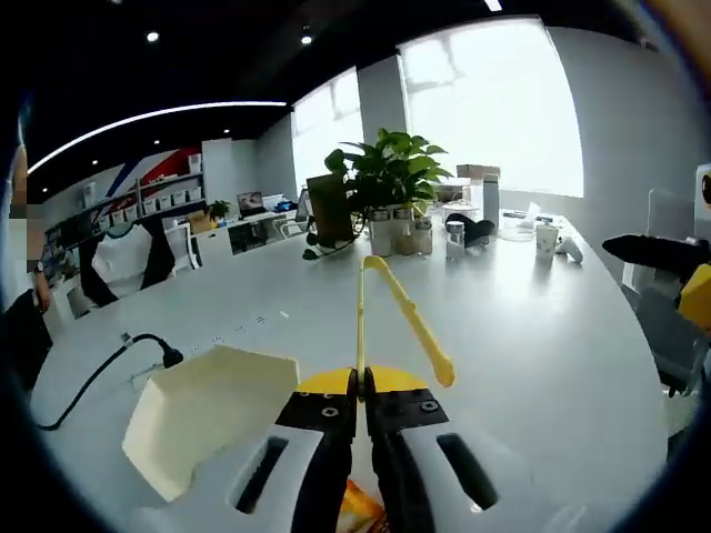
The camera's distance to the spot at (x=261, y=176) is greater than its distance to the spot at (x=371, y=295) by 4.03 m.
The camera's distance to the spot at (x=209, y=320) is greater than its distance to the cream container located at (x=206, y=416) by 0.20 m.
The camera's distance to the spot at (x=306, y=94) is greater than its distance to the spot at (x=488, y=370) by 2.71 m.
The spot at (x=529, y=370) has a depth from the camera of 0.19 m.
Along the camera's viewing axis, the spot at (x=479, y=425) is 0.15 m out.
